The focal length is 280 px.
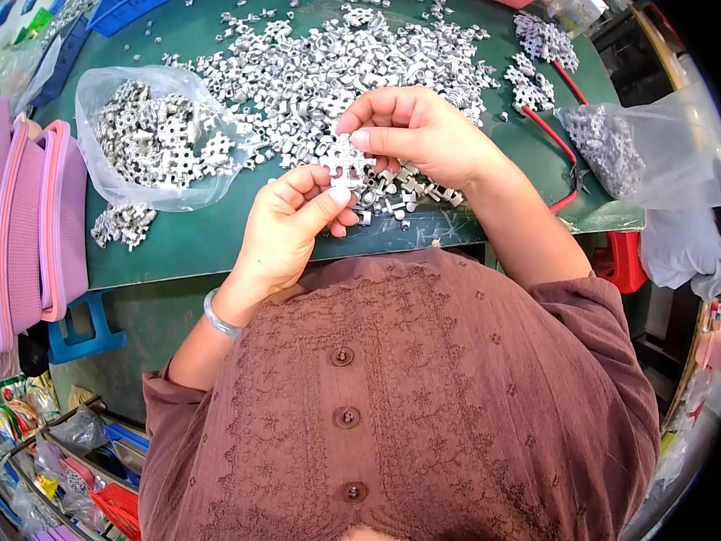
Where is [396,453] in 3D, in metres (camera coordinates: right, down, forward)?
(0.022, 0.096, 0.122)

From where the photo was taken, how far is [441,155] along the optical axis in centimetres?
17.0

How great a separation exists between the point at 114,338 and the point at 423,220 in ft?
4.796

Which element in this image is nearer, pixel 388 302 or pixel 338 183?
pixel 388 302

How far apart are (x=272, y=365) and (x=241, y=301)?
0.244 feet

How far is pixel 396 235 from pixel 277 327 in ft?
0.533

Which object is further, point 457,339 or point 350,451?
point 457,339

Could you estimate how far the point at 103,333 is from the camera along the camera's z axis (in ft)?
2.766

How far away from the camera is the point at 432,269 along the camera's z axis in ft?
0.651

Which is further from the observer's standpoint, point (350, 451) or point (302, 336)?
point (302, 336)

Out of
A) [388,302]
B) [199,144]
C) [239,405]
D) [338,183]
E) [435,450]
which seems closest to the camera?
[435,450]

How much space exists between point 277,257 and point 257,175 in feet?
0.452

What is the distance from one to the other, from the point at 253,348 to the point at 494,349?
0.153m

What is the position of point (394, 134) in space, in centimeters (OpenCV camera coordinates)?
(2.6, -9.4, 17.5)

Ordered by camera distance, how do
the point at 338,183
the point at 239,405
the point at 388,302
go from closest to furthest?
1. the point at 239,405
2. the point at 388,302
3. the point at 338,183

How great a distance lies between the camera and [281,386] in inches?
5.76

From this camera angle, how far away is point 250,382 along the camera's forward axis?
0.151 metres

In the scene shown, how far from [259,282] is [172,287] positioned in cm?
103.1

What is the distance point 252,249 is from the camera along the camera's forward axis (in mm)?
195

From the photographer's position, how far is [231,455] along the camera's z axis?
0.388ft

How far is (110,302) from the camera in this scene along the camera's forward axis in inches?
35.46

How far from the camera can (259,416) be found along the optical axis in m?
0.135

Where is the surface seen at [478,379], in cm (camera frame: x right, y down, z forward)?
(7.0, 6.1, 14.1)
